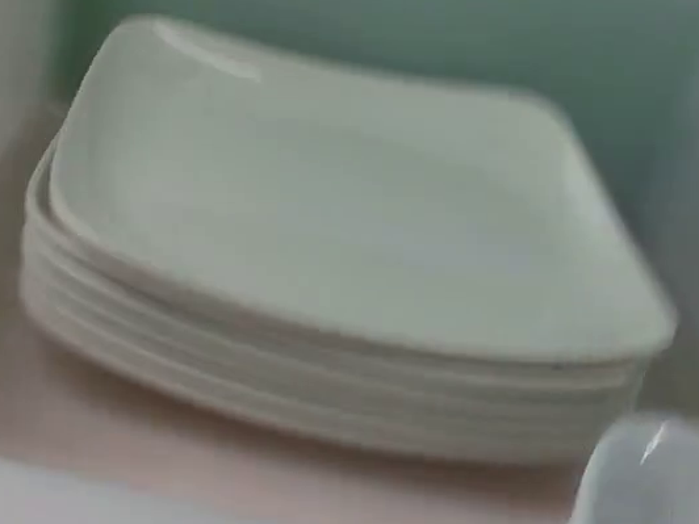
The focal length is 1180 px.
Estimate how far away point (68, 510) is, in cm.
18.0
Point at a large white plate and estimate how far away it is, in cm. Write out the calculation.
Location: (371, 206)
Opposite edges: (61, 138), (641, 258)
Apparent span = sqrt((641 - 61)**2 + (258 - 138)**2) = 592 px
Real span ~ 22.9 cm
Depth = focal length * real span / apparent span = 1180 * 22.9 / 592 = 45.6 cm
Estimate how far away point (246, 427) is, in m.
0.410
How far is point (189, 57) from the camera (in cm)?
56.7
